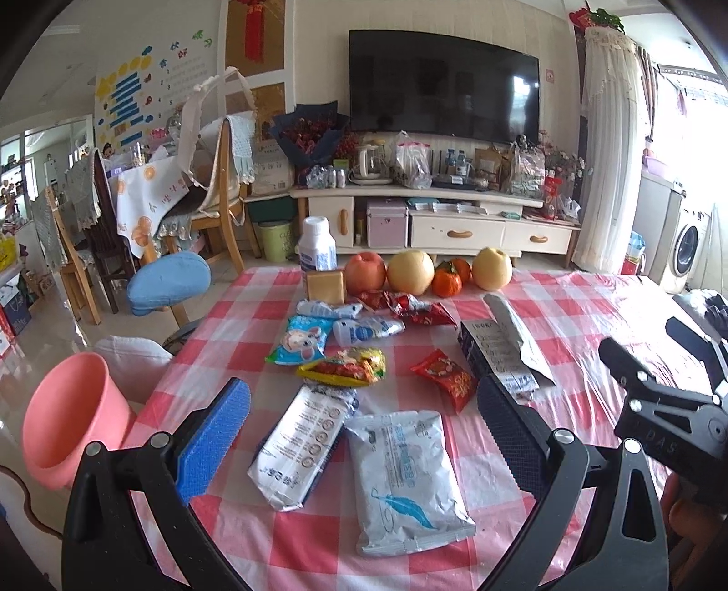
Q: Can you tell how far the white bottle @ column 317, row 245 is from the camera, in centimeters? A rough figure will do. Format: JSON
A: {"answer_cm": 42}
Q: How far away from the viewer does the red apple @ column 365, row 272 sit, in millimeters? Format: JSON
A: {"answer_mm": 450}
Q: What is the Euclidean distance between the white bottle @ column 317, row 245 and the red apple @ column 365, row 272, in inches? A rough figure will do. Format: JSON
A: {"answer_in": 3}
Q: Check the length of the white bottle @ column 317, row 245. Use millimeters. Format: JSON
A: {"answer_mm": 85}
